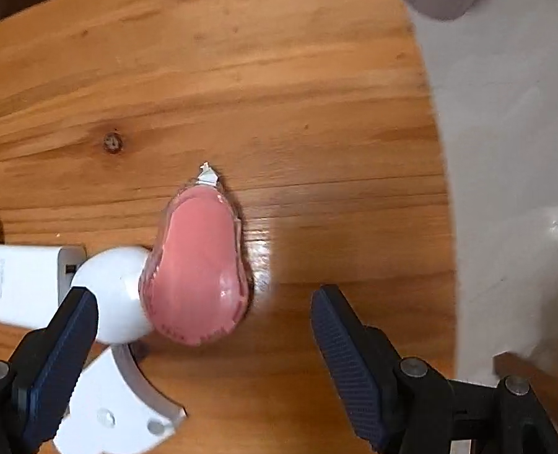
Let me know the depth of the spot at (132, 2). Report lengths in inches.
Approximately 8 in
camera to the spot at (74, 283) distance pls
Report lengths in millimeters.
Approximately 166 mm
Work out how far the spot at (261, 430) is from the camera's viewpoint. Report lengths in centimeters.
Approximately 18 cm
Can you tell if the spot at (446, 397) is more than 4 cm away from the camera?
Yes
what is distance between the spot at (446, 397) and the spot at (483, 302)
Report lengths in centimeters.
Approximately 85 cm
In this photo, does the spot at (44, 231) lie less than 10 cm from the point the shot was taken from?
No
